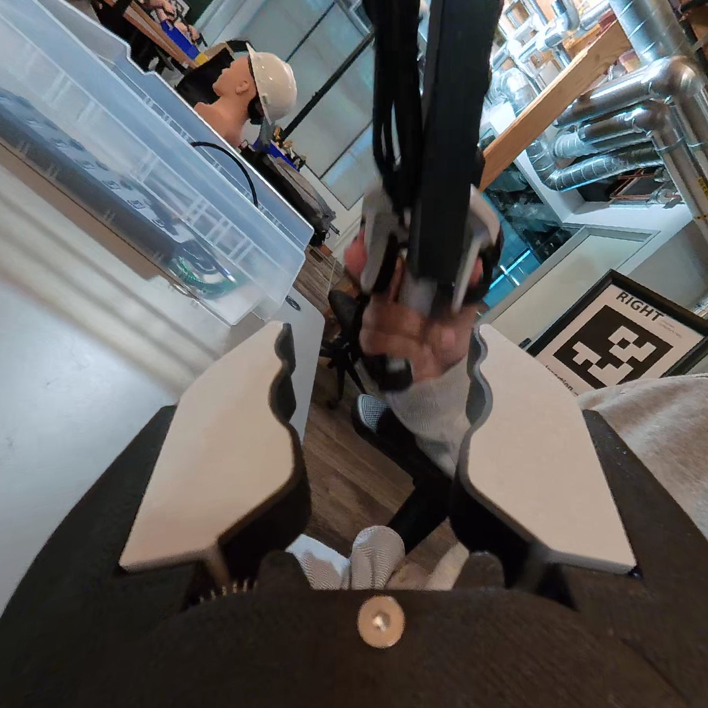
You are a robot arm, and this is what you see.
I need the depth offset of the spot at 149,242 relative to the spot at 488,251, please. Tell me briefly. Estimated 4.7in.
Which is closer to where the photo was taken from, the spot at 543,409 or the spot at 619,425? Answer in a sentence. The spot at 543,409 is nearer the lens.
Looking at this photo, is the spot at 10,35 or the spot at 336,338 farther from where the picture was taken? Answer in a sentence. The spot at 336,338 is the farther one.
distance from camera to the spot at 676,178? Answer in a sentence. I'd estimate 88.5in.
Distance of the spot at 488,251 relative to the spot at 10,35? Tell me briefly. 14.1in or so.
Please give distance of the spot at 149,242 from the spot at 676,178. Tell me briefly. Straight line: 119.9in.
